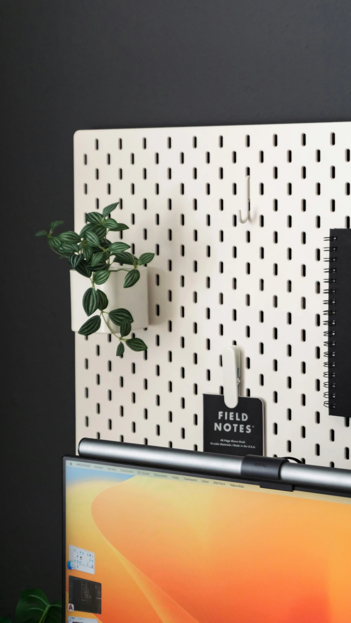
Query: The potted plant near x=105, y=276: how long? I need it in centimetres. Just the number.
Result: 19.8
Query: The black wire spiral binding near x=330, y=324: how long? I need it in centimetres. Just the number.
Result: 23.3
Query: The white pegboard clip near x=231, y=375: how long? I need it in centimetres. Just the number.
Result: 8.7
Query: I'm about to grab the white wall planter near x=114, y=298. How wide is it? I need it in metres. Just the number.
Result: 0.083
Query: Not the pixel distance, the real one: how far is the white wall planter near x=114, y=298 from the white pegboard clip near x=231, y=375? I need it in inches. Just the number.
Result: 7.8
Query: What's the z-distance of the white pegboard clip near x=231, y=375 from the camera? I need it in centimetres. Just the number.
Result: 135.0
